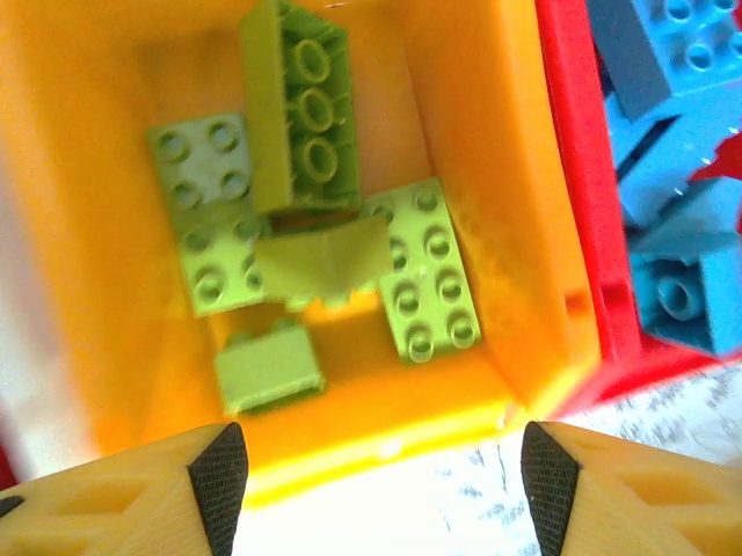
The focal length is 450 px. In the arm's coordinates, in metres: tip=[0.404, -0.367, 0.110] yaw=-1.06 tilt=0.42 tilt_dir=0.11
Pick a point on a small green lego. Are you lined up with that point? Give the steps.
Small green lego: at (426, 295)
Where the gripper would land: (344, 352)
Offset right in the image: about 0.028 m
Offset up in the image: about 0.023 m
Image right, in the arm's axes = (cos(yaw), sin(yaw)) = (cos(-1.06), sin(-1.06)) = (0.489, -0.872)
Image up, in the arm's axes = (-sin(yaw), cos(yaw)) = (0.872, 0.489)
Move = offset right * image right + offset up * image up = 0.028 * (0.489, -0.872) + 0.023 * (0.872, 0.489) = (0.034, -0.013) m
Goal = tip + move = (0.404, -0.367) + (0.034, -0.013) = (0.438, -0.380) m
Length of the move = sqrt(0.034^2 + (-0.013)^2) = 0.036 m
Lined up (within 0.02 m)? 0.036 >= 0.02, so no
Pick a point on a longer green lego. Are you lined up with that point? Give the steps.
Longer green lego: at (295, 51)
Where the gripper would land: (344, 352)
Offset right in the image: about -0.015 m
Offset up in the image: about 0.101 m
Image right, in the arm's axes = (cos(yaw), sin(yaw)) = (cos(-1.06), sin(-1.06)) = (0.489, -0.872)
Image up, in the arm's axes = (-sin(yaw), cos(yaw)) = (0.872, 0.489)
Move = offset right * image right + offset up * image up = -0.015 * (0.489, -0.872) + 0.101 * (0.872, 0.489) = (0.081, 0.062) m
Goal = tip + move = (0.404, -0.367) + (0.081, 0.062) = (0.485, -0.305) m
Length of the move = sqrt(0.081^2 + 0.062^2) = 0.102 m
Lined up (within 0.02 m)? 0.102 >= 0.02, so no
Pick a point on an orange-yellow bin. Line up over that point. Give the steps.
Orange-yellow bin: at (449, 83)
Where the gripper would land: (344, 352)
Offset right in the image: about 0.032 m
Offset up in the image: about 0.091 m
Image right, in the arm's axes = (cos(yaw), sin(yaw)) = (cos(-1.06), sin(-1.06)) = (0.489, -0.872)
Image up, in the arm's axes = (-sin(yaw), cos(yaw)) = (0.872, 0.489)
Move = offset right * image right + offset up * image up = 0.032 * (0.489, -0.872) + 0.091 * (0.872, 0.489) = (0.095, 0.017) m
Goal = tip + move = (0.404, -0.367) + (0.095, 0.017) = (0.499, -0.350) m
Length of the move = sqrt(0.095^2 + 0.017^2) = 0.097 m
Lined up before moving (within 0.02 m)? 0.097 >= 0.02, so no
